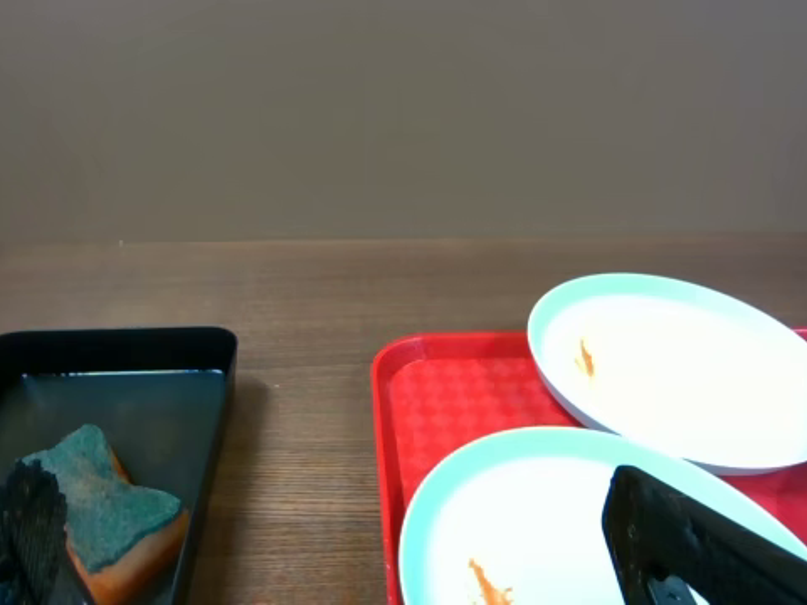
(1) Is the Euclidean distance from the gripper fingertips to the red tray located at <458, 387> at most 0.2 m?
Solution: No.
(2) If the gripper's fingertips can travel only 0.6 m, is the plate located at <675, 368> within reach?
Solution: Yes.
